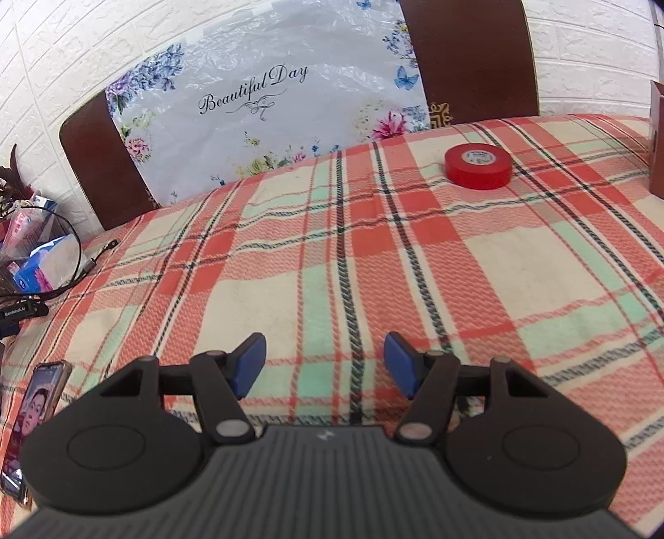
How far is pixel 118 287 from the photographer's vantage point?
293 millimetres

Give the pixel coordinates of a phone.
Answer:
(30, 414)

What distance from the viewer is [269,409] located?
0.475 ft

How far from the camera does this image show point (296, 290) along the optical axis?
21.1 centimetres

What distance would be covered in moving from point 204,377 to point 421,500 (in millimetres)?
66

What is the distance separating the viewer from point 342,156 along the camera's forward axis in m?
0.382

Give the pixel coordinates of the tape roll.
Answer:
(477,165)

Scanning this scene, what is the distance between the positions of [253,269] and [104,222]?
47.6 centimetres

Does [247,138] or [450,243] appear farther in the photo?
[247,138]

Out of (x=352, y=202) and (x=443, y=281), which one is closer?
(x=443, y=281)

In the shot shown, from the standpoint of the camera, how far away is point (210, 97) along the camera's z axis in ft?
1.233

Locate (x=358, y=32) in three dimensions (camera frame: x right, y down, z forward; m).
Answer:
(0.047, -0.312, 0.323)

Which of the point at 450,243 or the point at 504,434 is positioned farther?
the point at 450,243

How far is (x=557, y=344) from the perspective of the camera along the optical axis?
12.2cm

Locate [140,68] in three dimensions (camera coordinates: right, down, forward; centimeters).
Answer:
(-27.8, -30.3, 33.8)

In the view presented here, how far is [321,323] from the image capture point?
18.2 cm

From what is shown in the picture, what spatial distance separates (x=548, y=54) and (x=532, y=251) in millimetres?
439

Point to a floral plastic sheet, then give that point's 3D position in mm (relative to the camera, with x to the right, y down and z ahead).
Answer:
(265, 108), at (-80, -223, 390)

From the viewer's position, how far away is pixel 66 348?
234 millimetres

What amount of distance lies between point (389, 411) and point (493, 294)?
0.091 metres
